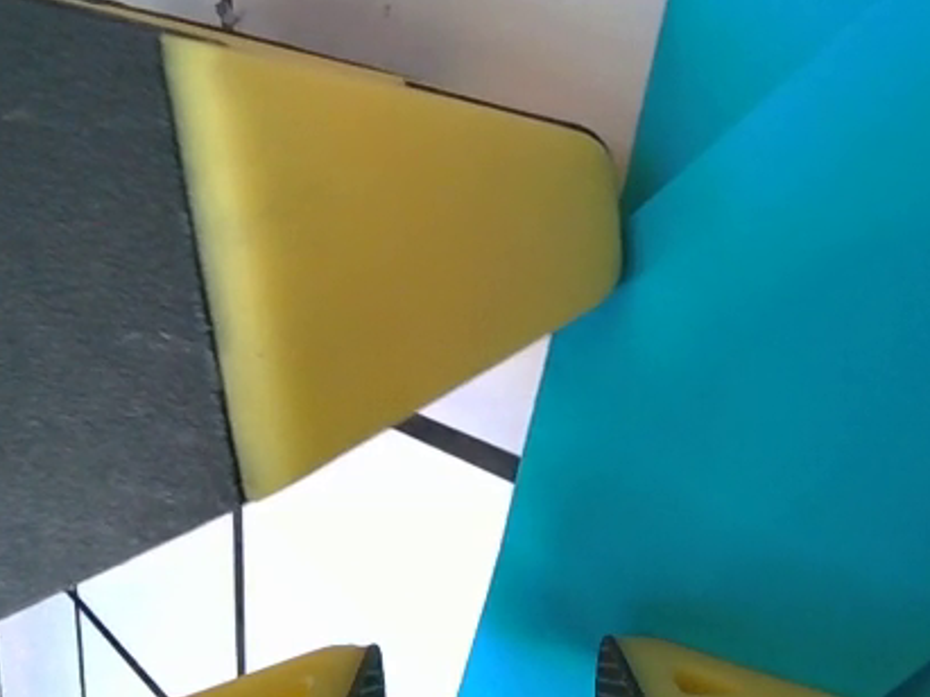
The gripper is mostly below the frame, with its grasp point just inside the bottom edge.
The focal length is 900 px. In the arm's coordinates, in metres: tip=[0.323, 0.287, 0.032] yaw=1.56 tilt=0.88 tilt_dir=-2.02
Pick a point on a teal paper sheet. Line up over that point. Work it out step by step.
Teal paper sheet: pixel (888, 365)
Where the gripper would land: (608, 633)
Offset right in the picture ≈ 0.031 m
Offset up in the picture ≈ 0.034 m
Picture right, in the arm's axes = (cos(yaw), sin(yaw)) = (cos(1.56), sin(1.56)) = (0.011, 1.000)
Picture up, in the arm's axes = (-sin(yaw), cos(yaw)) = (-1.000, 0.011)
Move = offset right × picture right + offset up × picture up = 0.031 × (0.011, 1.000) + 0.034 × (-1.000, 0.011) = (-0.034, 0.031) m
New position = tip + move = (0.323, 0.287) + (-0.034, 0.031) = (0.289, 0.318) m
Distance to move = √((-0.034)² + 0.031²) = 0.046 m
Lined up before the move (within 0.02 m)? 0.046 ≥ 0.02, so no
